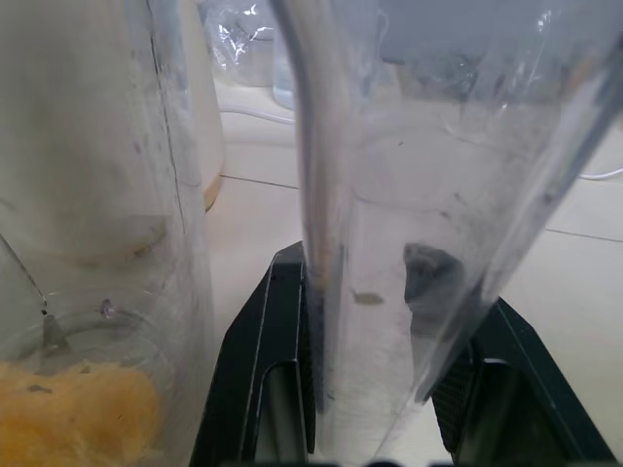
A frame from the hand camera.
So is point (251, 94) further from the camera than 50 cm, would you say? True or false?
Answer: False
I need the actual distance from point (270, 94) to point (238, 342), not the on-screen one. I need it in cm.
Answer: About 40.7 cm
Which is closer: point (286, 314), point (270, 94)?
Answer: Point (286, 314)
